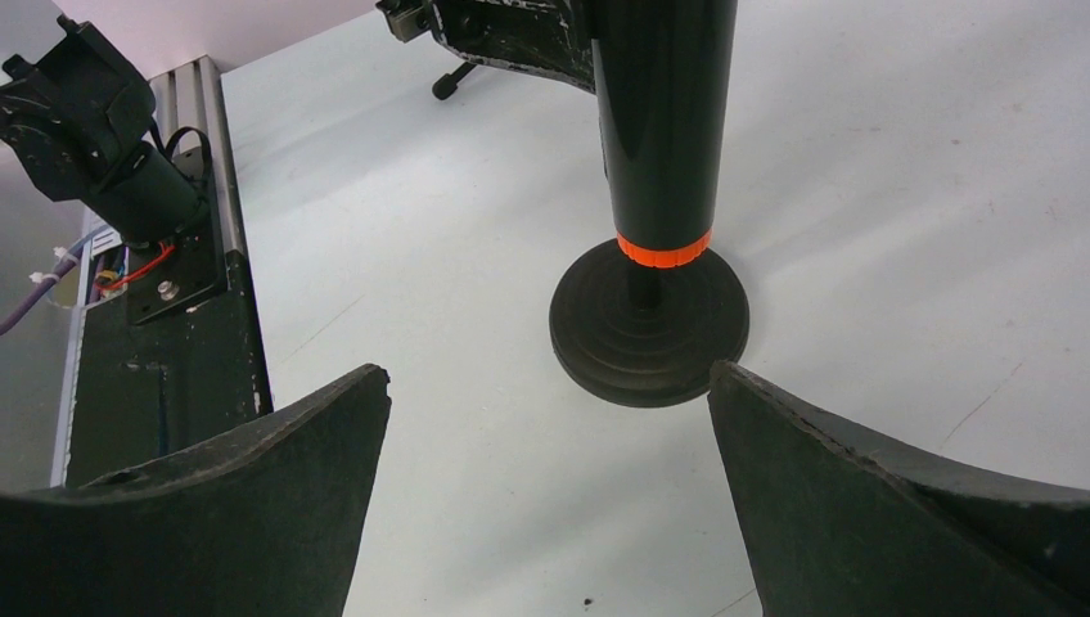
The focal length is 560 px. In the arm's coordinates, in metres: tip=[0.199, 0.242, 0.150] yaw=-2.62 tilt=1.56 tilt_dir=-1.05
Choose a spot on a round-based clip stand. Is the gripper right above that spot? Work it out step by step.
Round-based clip stand: at (648, 311)
Spot straight below the gripper: (603, 529)
Offset right in the image: about 0.034 m
Offset up in the image: about 0.109 m
Image right, in the arm's axes = (cos(yaw), sin(yaw)) = (cos(-2.62), sin(-2.62)) = (-0.867, -0.498)
Image up, in the arm's axes = (-sin(yaw), cos(yaw)) = (0.498, -0.867)
Move = offset right * image right + offset up * image up = 0.034 * (-0.867, -0.498) + 0.109 * (0.498, -0.867) = (0.025, -0.111) m
Goal = tip + move = (0.199, 0.242) + (0.025, -0.111) = (0.224, 0.131) m
Distance to move = sqrt(0.025^2 + (-0.111)^2) = 0.114 m
Lined up (within 0.02 m)? 0.114 >= 0.02, so no
